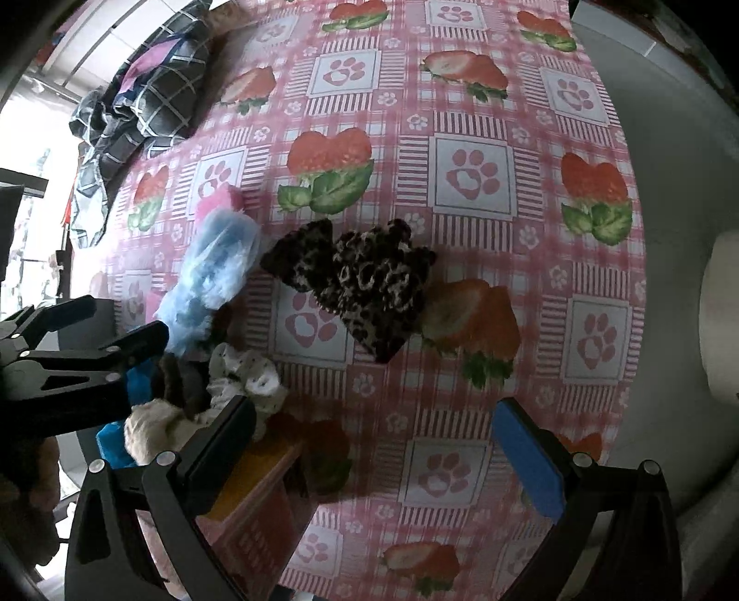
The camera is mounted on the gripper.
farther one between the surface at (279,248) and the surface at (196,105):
the surface at (196,105)
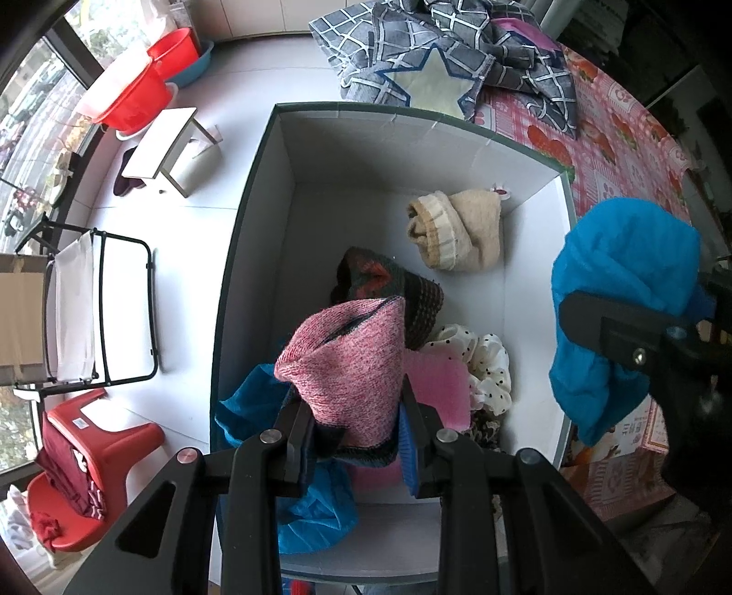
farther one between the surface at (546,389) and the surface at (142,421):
the surface at (142,421)
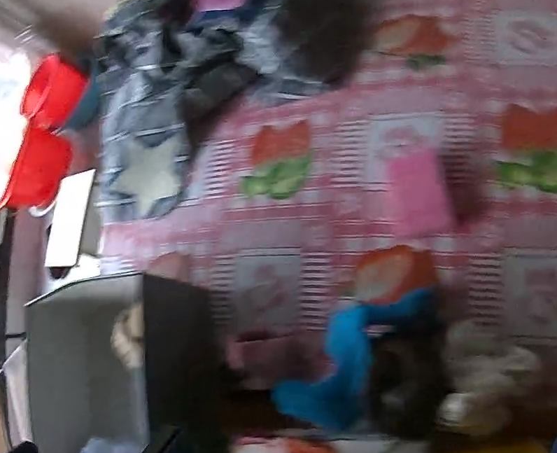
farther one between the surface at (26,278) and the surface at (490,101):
the surface at (26,278)
